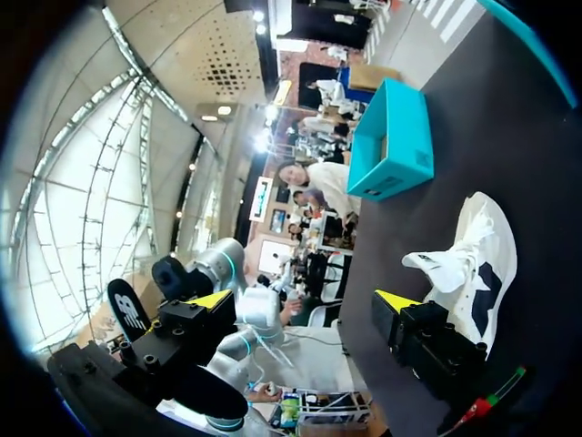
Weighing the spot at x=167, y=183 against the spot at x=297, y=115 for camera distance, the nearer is the spot at x=167, y=183.
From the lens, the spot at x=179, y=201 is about 493 centimeters away.
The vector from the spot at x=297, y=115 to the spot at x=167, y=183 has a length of 438 centimeters.
